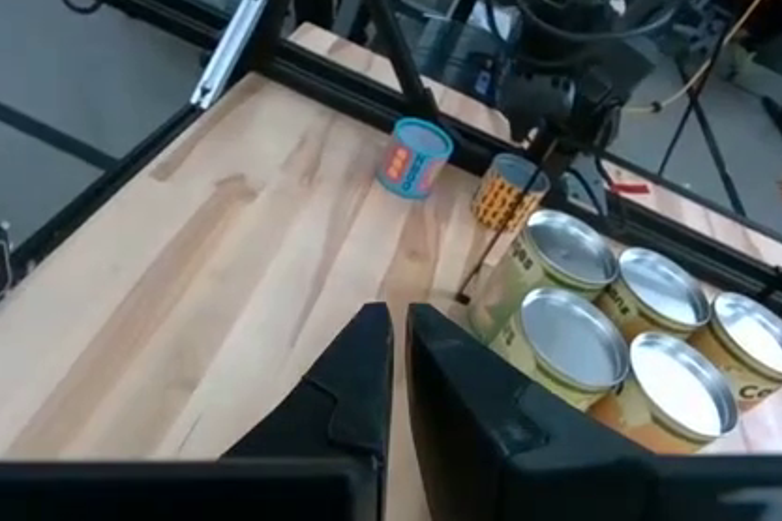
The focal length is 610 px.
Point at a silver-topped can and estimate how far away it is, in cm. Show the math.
Location: (653, 300)
Endpoints: (619, 269), (687, 336)
Size in pixels = sqrt((687 - 619)**2 + (336 - 269)**2) = 95 px
Physical size ~ 5.8 cm
Depth = focal length * physical size / size in pixels = 610 * 5.8 / 95 = 37.2 cm
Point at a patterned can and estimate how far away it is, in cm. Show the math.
Location: (557, 257)
Endpoints: (478, 291), (602, 239)
Size in pixels = sqrt((602 - 478)**2 + (291 - 239)**2) = 134 px
Physical size ~ 9.4 cm
Depth = focal length * physical size / size in pixels = 610 * 9.4 / 134 = 42.8 cm
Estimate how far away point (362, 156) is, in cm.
66.0
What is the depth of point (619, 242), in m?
0.698
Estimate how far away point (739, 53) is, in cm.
396.7
